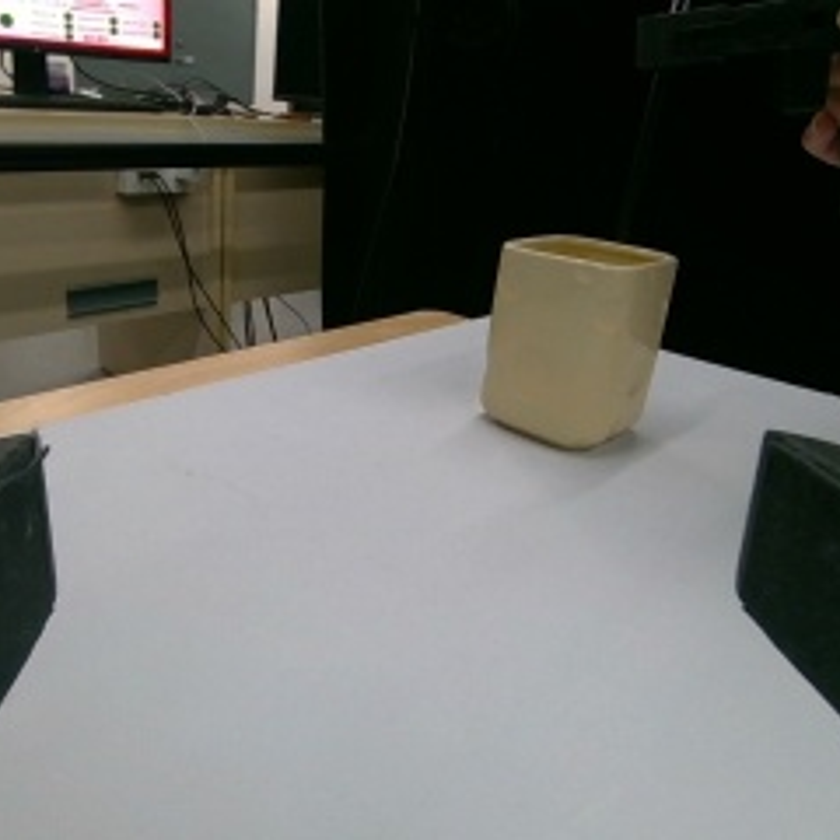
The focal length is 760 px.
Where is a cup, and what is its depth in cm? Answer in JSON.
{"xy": [579, 341], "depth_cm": 41.3}
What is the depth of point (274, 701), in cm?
24.8
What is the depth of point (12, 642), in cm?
8.3
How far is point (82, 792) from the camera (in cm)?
21.2
